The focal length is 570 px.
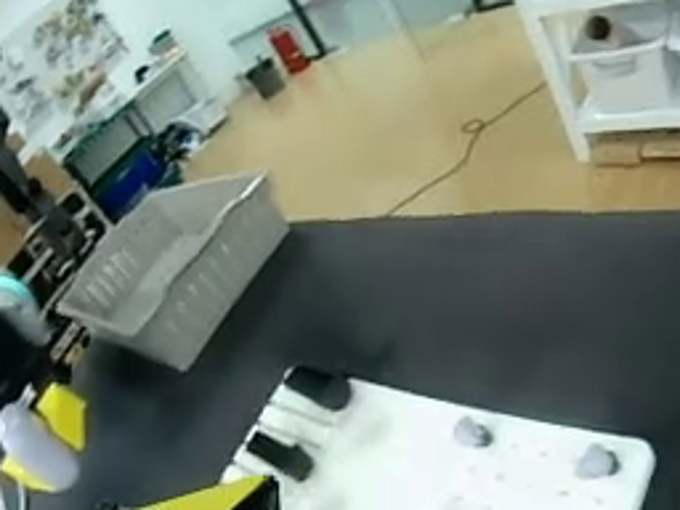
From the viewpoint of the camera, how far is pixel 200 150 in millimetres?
4416

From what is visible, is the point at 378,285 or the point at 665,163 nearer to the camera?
the point at 378,285

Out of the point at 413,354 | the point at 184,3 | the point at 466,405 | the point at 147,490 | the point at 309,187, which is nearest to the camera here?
the point at 466,405

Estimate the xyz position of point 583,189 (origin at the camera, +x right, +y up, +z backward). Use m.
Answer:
(0.745, 0.211, -1.626)

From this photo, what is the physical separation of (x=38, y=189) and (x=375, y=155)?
5.323ft

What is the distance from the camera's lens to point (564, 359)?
32.6 centimetres

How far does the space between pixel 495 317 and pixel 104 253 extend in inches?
25.36

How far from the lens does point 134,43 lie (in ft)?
14.382

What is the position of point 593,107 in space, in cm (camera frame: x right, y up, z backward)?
(79.2, 49.2, -163.8)

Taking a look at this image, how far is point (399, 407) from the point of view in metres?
0.370

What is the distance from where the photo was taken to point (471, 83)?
2.632 m

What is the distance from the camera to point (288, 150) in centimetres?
327.2

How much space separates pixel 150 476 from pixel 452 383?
0.317 meters

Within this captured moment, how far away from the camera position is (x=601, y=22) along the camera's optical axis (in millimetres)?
1265

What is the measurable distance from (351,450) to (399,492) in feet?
0.182

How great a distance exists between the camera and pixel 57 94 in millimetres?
3953

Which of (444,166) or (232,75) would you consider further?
(232,75)

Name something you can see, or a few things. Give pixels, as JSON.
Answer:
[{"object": "basket", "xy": [179, 264]}]
